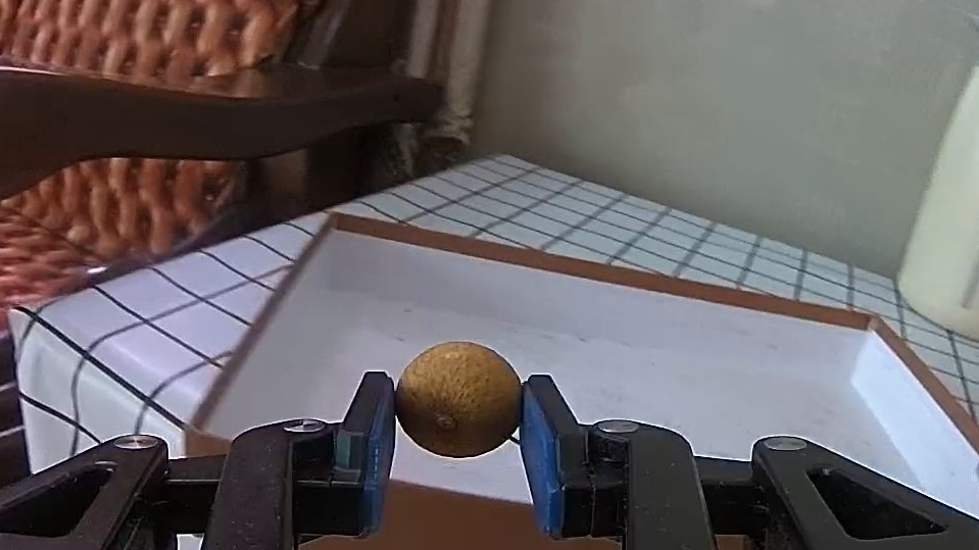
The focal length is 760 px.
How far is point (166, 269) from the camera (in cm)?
41.2
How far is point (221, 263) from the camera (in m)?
0.434
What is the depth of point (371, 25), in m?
0.740
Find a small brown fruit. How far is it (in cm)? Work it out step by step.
Position in the image: (459, 399)
Endpoints: (458, 342), (458, 458)
Size in pixels = 458 - 342 = 116 px
True size ≈ 2.2 cm
Depth = focal length * true size / size in pixels = 760 * 2.2 / 116 = 14.4 cm
